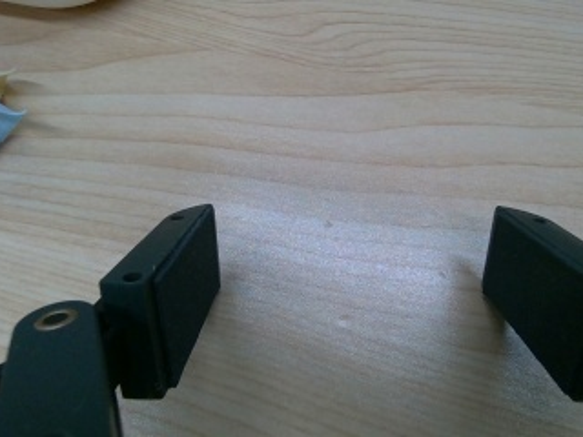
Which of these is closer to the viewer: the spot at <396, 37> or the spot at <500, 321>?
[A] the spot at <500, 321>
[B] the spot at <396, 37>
A
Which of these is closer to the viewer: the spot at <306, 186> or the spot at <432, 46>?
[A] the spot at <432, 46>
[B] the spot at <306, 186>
B
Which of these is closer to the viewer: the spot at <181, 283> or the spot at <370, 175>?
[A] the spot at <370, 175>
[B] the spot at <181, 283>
B
